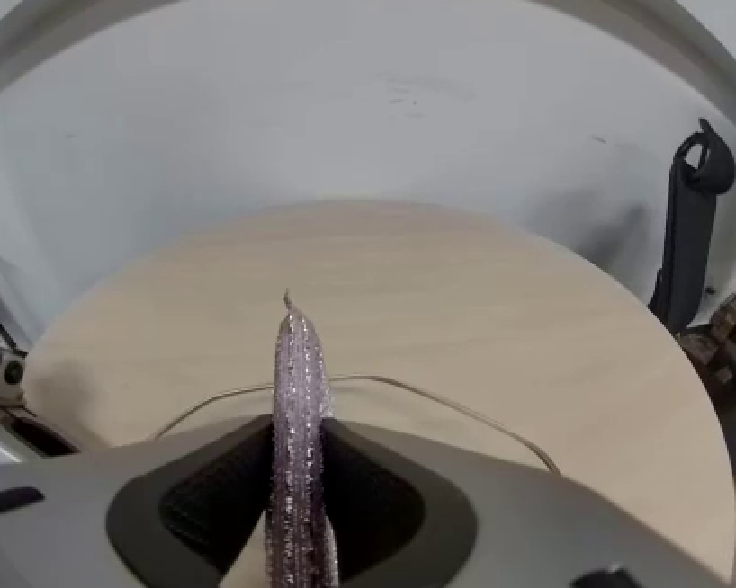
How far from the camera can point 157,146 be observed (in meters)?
0.537

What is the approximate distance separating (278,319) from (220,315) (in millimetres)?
80

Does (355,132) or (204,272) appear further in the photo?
(355,132)

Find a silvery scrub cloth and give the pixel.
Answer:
(296,409)

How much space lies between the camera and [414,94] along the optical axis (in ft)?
1.970

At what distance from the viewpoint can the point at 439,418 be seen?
0.248m

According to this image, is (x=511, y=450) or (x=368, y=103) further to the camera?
(x=368, y=103)

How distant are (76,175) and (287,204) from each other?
74.6 centimetres

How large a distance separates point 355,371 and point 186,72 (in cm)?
79.4

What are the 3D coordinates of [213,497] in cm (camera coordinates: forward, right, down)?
(5.9, -4.0, 5.9)

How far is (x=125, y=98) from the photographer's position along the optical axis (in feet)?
1.433

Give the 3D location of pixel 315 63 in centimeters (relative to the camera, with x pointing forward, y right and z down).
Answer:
(52.0, -9.6, -55.7)

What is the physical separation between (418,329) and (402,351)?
4.3cm

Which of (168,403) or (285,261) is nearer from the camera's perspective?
(168,403)

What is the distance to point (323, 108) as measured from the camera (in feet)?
1.916

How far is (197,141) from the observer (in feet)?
1.833

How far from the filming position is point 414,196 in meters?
0.751

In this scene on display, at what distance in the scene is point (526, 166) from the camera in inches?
29.39
